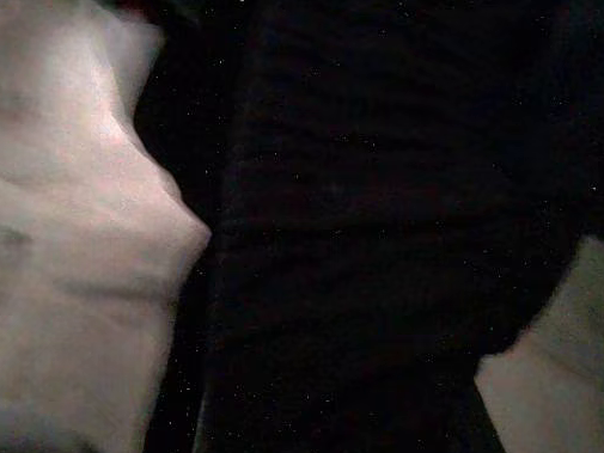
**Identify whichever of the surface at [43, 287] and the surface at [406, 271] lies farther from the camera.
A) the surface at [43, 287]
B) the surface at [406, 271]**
A) the surface at [43, 287]

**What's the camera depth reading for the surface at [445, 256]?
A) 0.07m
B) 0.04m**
A) 0.07m

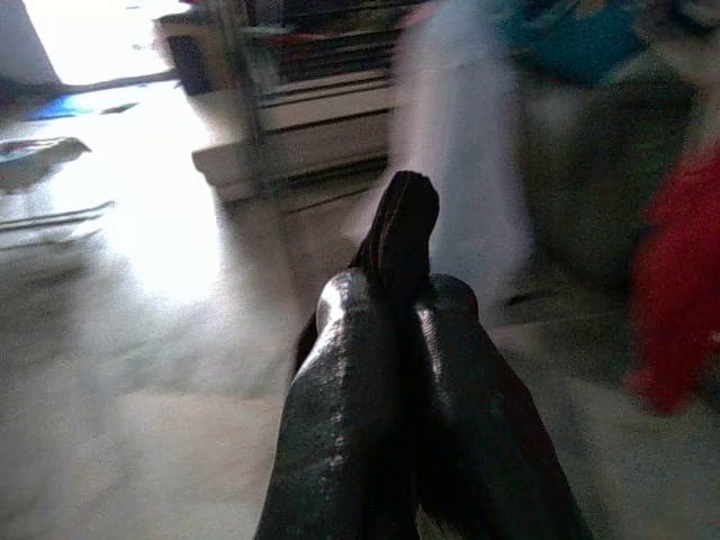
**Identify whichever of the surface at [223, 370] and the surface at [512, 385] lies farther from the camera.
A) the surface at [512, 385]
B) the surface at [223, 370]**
B) the surface at [223, 370]

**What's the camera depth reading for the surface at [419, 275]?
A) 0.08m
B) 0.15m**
A) 0.08m

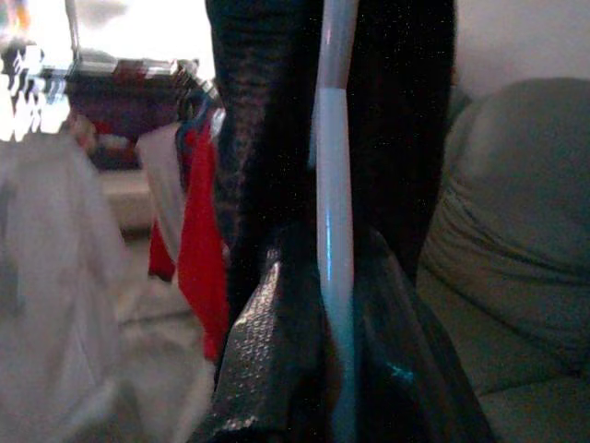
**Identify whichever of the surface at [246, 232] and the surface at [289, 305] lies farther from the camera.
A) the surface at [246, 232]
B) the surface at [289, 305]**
A) the surface at [246, 232]

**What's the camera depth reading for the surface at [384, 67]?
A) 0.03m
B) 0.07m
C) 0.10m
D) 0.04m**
C) 0.10m

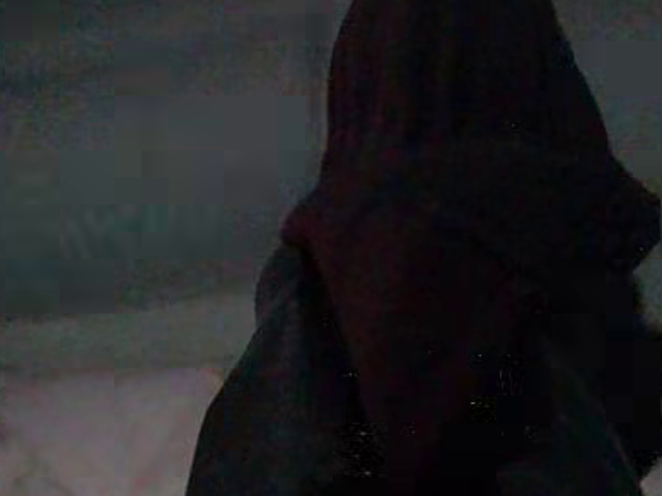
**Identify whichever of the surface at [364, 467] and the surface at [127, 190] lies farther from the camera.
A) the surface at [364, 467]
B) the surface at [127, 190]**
B) the surface at [127, 190]

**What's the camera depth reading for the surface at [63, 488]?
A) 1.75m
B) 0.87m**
B) 0.87m

